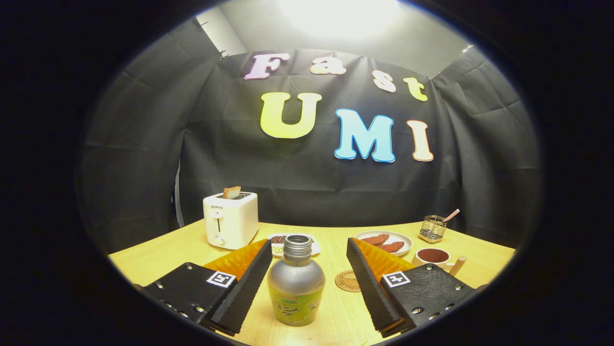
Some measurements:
- please estimate depth for the white cup at (433, 256)
- 19.8 cm
- Is the round cork coaster at (348, 281) further back in the scene than the white toaster at (230, 218)?
- no
- which is deeper the small bottle at (296, 283) or the surface at (278, 132)
- the surface at (278, 132)
- From this vantage point, how far off is the surface at (330, 285)?
- 25.9 cm
- distance from camera to the plate at (386, 240)?
- 46.7 cm
- dist the white toaster at (230, 218) to the white cup at (433, 256)?
- 47.3 cm
- distance from camera to the small dish at (278, 240)?
- 45.7 cm
- camera distance: the surface at (424, 220) less than the surface at (230, 156)?
- yes
